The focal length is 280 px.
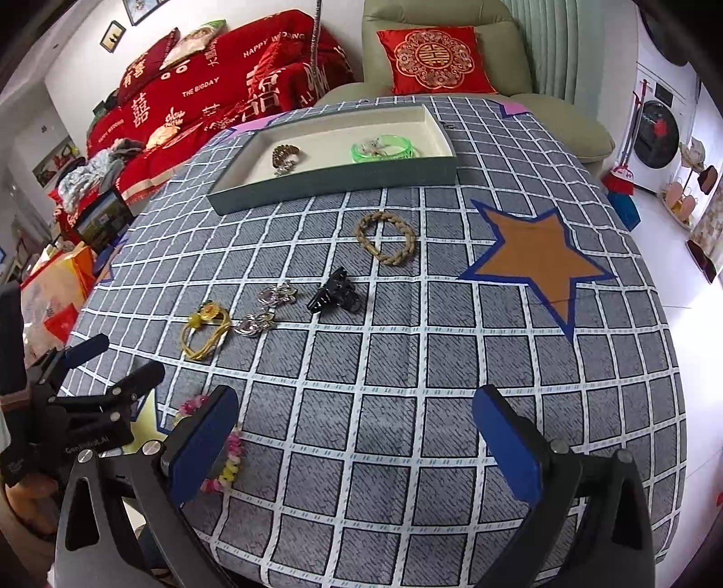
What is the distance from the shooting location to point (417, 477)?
130 mm

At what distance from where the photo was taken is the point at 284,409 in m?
0.165

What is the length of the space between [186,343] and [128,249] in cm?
27.6

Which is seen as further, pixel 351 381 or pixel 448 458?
pixel 351 381

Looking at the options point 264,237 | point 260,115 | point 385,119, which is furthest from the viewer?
point 260,115

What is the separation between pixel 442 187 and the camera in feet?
0.845

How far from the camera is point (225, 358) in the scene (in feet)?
0.633

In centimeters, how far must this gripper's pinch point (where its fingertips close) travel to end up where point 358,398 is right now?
3.7

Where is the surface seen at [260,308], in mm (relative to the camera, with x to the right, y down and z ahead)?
(-74, -1, 212)

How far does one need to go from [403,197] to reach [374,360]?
0.167 m

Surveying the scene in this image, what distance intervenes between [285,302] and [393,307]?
0.271 ft

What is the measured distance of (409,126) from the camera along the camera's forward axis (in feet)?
1.160

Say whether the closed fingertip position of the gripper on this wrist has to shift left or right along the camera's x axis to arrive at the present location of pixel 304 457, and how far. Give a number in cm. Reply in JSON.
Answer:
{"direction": "left", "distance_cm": 3.1}

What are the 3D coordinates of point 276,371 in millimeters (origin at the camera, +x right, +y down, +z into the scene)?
(-52, 42, 181)

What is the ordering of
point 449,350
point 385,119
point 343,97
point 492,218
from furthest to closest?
point 343,97 > point 385,119 > point 492,218 > point 449,350

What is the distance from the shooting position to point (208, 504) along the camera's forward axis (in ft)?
0.440

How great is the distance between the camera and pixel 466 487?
0.122 metres

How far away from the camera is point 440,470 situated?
0.427 ft

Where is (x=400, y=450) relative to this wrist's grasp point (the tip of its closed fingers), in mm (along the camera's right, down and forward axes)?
(25, 43, 12)

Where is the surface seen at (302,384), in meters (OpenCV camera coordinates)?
(-0.033, 0.048, 0.173)

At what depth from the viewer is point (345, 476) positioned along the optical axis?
0.451ft

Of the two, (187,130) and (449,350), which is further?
(187,130)

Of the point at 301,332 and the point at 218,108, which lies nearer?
the point at 301,332

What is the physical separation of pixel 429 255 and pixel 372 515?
0.185 meters

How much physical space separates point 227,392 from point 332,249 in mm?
162

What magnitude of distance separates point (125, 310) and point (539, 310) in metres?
0.419

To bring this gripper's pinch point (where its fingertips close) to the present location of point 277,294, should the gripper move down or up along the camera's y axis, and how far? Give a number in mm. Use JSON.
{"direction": "up", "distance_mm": 48}
